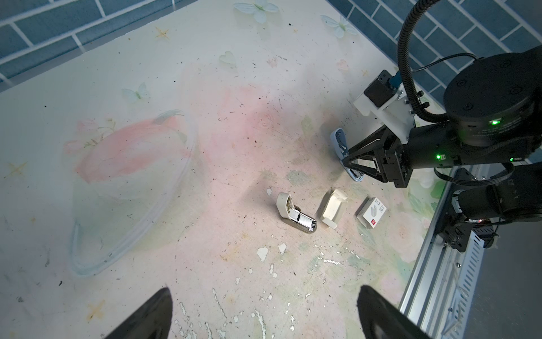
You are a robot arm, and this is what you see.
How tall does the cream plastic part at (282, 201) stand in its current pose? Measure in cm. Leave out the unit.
6.2
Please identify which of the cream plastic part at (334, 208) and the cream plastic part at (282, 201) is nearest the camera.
cream plastic part at (282, 201)
